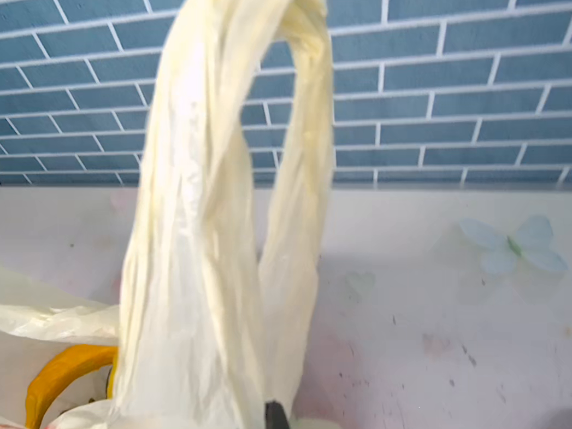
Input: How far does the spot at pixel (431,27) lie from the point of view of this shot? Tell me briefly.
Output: Close to 0.422 metres.
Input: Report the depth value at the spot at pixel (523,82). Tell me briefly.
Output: Its depth is about 0.458 metres.
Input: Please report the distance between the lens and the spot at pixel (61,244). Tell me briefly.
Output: It's 0.574 metres away.
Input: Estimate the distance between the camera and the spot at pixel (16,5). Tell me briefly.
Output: Somewhere near 0.450 metres.
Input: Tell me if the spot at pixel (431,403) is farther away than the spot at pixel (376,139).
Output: no
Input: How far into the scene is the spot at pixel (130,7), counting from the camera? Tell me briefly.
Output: Its depth is about 0.437 metres.
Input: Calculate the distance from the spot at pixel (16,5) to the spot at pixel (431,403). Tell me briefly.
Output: 0.660 metres or so.
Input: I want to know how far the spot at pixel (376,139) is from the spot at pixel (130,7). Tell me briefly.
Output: It's about 0.365 metres.
